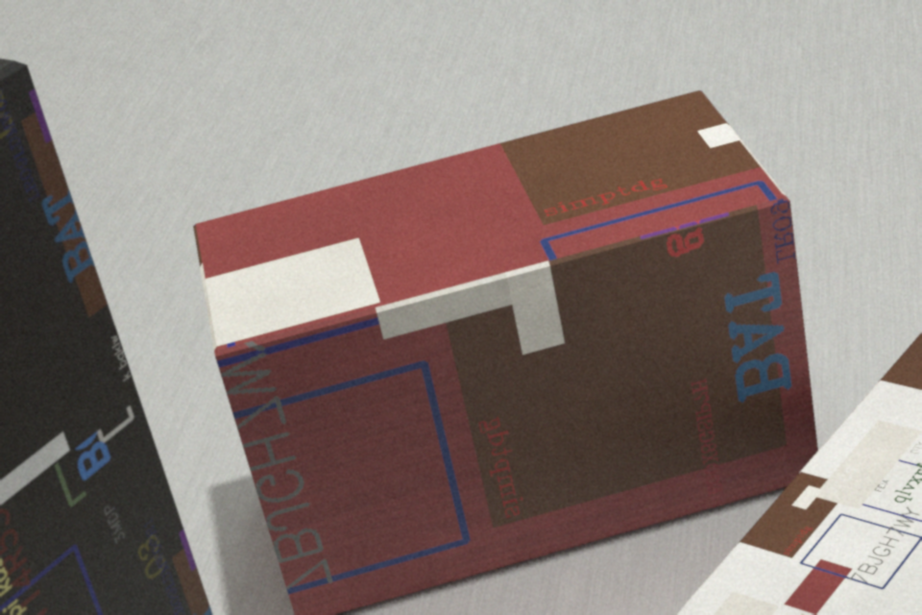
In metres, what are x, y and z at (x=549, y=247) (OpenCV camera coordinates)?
(0.019, -0.013, 0.399)

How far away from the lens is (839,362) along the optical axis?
47.5 cm

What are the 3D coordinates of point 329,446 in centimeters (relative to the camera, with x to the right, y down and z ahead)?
(-2.8, 3.0, 40.5)

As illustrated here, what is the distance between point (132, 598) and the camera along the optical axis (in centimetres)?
23.5

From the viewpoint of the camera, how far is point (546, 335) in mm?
403

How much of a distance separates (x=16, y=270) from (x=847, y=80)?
43.8 centimetres

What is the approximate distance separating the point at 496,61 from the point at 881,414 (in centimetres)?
29.1

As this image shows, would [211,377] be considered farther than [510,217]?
Yes

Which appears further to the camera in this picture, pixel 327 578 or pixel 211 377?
pixel 211 377

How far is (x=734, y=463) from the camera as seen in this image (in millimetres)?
429

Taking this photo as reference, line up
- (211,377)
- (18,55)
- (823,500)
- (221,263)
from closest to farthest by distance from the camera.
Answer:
(823,500) → (221,263) → (211,377) → (18,55)

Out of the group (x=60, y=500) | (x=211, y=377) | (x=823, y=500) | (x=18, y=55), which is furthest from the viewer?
(x=18, y=55)

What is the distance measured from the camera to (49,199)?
8.39 inches

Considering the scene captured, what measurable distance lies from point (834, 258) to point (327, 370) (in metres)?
0.180

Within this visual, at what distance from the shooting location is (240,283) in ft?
1.350

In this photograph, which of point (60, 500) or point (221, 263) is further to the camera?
point (221, 263)

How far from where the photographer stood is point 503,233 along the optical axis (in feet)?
1.340

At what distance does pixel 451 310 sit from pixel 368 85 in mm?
293

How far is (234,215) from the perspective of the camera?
440 millimetres

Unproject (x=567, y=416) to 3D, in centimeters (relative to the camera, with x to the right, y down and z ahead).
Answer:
(2.3, 2.4, 41.4)

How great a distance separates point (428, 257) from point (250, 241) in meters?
0.046

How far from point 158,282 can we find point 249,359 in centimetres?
19.5

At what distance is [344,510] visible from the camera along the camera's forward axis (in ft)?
1.359
